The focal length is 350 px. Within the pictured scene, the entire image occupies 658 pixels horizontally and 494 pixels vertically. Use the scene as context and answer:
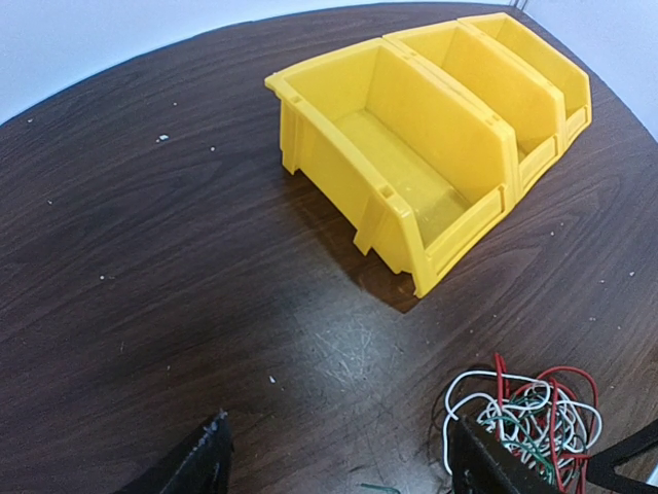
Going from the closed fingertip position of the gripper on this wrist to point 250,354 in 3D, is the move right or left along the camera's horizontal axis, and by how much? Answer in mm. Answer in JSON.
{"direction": "left", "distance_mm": 59}

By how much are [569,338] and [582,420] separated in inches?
2.89

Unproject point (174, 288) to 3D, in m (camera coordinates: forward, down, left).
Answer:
(0.229, 0.022, 0.117)

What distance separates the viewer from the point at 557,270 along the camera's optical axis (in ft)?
0.903

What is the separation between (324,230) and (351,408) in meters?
0.130

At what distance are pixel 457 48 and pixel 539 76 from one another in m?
0.095

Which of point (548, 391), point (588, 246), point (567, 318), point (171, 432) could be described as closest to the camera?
point (171, 432)

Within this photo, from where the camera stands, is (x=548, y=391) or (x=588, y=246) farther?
(x=588, y=246)

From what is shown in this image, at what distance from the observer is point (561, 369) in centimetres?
23.4

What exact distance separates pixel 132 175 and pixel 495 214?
305 millimetres

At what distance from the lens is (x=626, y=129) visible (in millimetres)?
416

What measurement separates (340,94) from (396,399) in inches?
9.64

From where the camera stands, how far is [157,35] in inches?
13.87

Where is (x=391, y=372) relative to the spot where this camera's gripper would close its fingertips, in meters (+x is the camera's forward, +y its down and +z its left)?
(0.131, 0.024, -0.035)

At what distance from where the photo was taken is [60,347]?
0.645 ft

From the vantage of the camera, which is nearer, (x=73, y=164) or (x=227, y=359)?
(x=227, y=359)

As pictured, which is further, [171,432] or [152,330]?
[152,330]

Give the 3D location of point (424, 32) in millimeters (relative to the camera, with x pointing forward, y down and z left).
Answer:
(275, -214, -82)

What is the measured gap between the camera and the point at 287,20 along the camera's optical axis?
0.391 m

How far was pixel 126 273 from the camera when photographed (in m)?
0.228

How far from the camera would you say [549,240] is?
0.944 ft

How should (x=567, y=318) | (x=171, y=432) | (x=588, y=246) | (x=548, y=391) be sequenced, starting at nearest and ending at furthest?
(x=171, y=432) → (x=548, y=391) → (x=567, y=318) → (x=588, y=246)

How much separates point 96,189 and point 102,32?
0.241 metres

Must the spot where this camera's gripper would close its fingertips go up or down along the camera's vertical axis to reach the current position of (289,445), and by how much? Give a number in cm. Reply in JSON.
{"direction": "down", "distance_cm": 6.6}

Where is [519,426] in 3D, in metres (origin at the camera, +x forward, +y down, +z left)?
(0.202, 0.119, -0.129)

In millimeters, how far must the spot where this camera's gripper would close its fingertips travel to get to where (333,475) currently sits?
130

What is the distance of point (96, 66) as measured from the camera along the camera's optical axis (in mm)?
327
